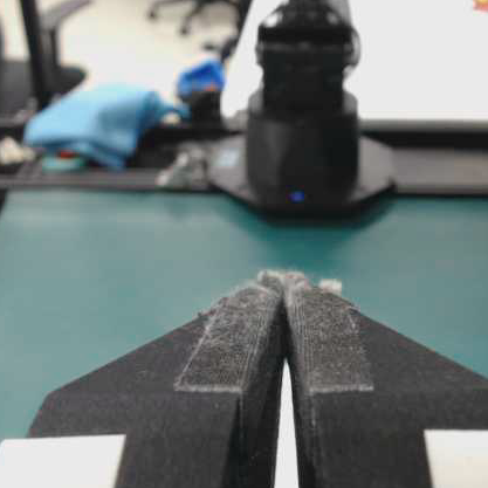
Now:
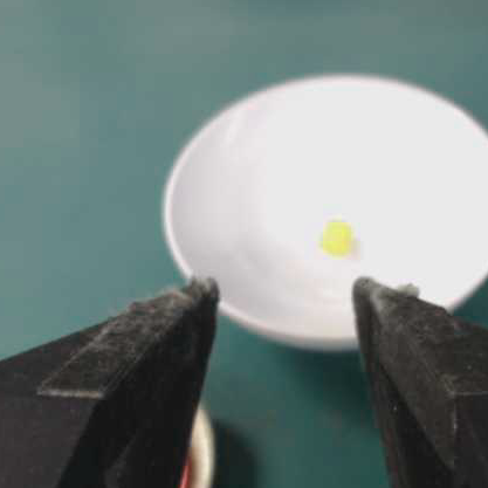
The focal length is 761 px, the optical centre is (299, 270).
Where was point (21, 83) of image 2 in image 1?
[75, 339]
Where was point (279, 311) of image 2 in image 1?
out of view
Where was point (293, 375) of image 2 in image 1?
out of view
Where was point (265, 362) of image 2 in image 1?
out of view
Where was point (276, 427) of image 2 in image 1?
out of view
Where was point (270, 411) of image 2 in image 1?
out of view
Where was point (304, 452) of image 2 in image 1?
out of view
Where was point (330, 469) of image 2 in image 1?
out of view
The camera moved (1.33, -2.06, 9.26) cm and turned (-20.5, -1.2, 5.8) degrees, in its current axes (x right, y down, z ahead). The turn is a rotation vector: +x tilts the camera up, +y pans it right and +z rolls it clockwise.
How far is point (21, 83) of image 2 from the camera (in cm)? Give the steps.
Same point in image 1: (75, 339)
Lens distortion: small
Corrected for the turn = (75, 339) rotated by (20.5, 1.2, -5.8) degrees = (81, 85)
Disparity in x = 81 - 21 = 60 px
Pixels from centre = 81 - 299 = -218 px
Depth = (focal length * move right - pixels from centre * move ahead) / disparity = (761 * 1.33 - (-218) * 9.26) / 60 = (1012.13 - (-2018.68)) / 60 = 3030.81 / 60 = 50.5 cm
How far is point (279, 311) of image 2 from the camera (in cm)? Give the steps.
Same point in image 1: out of view, so can't triangulate
Depth ~ 35.1 cm
